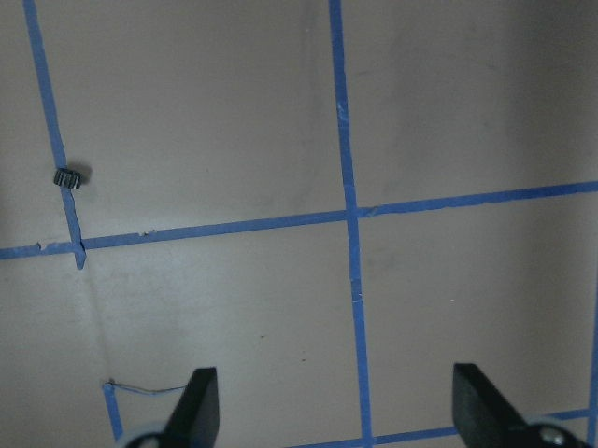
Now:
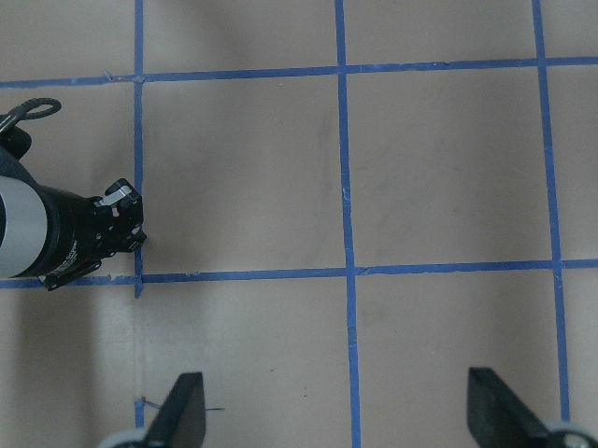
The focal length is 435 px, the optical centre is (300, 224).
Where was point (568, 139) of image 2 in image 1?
out of view
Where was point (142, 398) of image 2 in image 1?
[110, 381]
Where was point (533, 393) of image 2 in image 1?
[564, 334]
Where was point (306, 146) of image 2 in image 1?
[282, 44]
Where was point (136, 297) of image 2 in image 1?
[80, 267]
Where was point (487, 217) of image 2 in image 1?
[526, 130]
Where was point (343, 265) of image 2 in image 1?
[342, 207]
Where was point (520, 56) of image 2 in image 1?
out of view
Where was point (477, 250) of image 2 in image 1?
[512, 175]
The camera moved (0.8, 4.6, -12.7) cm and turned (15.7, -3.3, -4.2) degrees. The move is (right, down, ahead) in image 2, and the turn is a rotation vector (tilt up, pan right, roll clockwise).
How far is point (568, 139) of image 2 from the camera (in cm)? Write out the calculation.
Same point in image 1: out of view, so can't triangulate
Depth: about 50.9 cm
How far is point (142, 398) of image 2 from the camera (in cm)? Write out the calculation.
Same point in image 1: (110, 381)
Lens distortion: small
With the camera's turn undone = (110, 381) rotated by (-15.7, 3.3, 4.2) degrees = (97, 512)
Disparity in y = 512 - 398 = 114 px
Pixels from centre = 512 - 224 = 288 px
Depth = (focal length * move down - pixels from centre * move ahead) / disparity = (435 * 4.6 - 288 * (-12.7)) / 114 = (2001 - (-3657.6)) / 114 = 5658.6 / 114 = 49.6 cm
